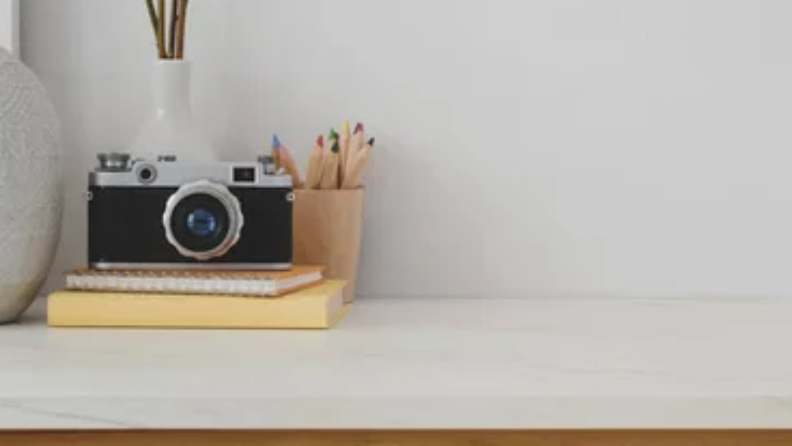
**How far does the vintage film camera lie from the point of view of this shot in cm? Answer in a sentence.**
By my estimate, the vintage film camera is 157 centimeters from the camera.

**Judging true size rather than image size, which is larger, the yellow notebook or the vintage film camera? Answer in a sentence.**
For the yellow notebook versus the vintage film camera, the larger object is the yellow notebook.

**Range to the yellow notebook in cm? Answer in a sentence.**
The depth of the yellow notebook is 153 centimeters.

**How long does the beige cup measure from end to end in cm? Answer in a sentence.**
Along its longest axis, the beige cup measures 8 centimeters.

